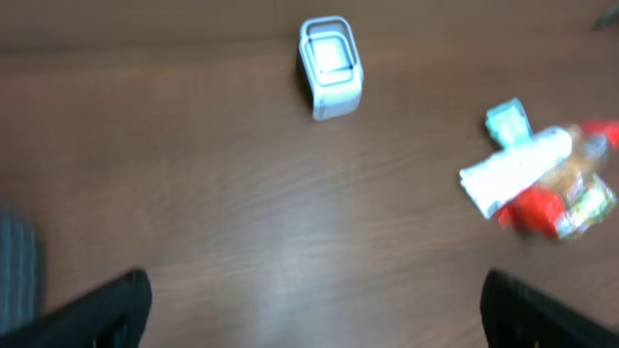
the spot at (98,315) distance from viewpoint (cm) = 7
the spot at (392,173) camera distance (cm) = 53
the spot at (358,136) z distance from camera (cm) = 55
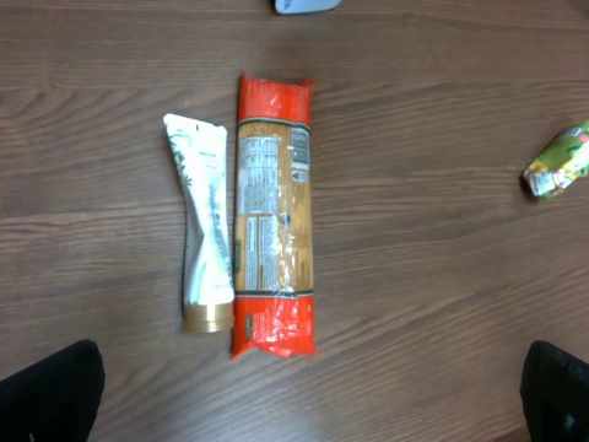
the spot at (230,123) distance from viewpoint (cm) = 45
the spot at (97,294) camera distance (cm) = 39
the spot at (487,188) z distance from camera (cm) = 53
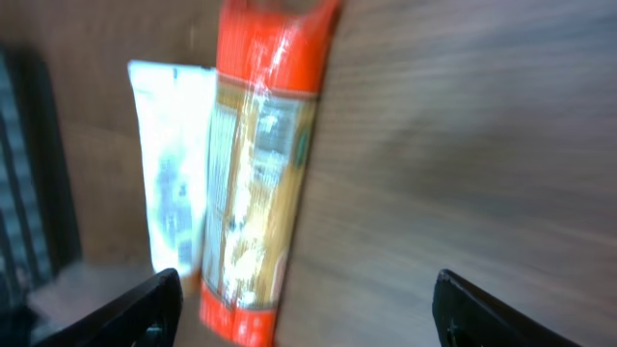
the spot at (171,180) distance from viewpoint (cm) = 27
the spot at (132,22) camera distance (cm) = 31
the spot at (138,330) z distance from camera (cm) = 7
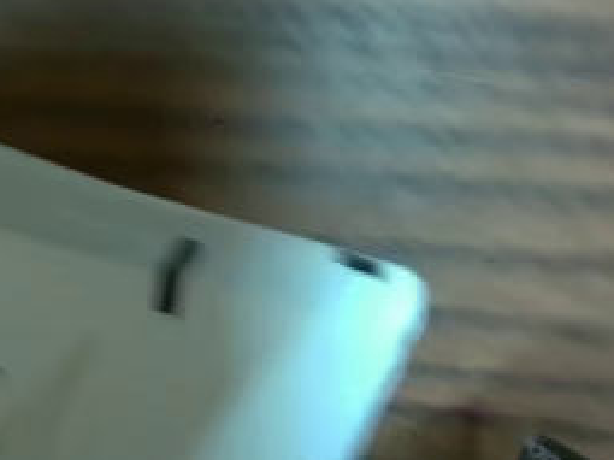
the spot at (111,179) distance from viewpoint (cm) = 10
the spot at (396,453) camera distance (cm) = 11
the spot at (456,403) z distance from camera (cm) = 11
